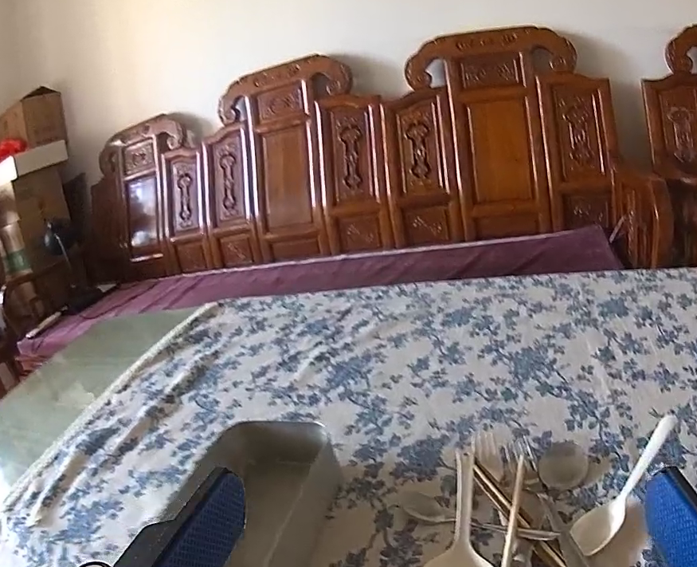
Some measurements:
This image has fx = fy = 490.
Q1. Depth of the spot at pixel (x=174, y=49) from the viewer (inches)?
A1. Depth: 68.4 in.

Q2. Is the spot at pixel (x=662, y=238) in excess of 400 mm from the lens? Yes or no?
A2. Yes

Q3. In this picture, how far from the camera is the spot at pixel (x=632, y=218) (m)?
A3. Roughly 1.015 m from the viewpoint.

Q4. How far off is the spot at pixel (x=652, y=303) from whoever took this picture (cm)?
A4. Maybe 61.8 cm.

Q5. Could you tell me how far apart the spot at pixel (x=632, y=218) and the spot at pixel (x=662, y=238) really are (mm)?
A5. I'd say 280 mm.

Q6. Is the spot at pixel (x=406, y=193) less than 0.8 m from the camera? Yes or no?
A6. No

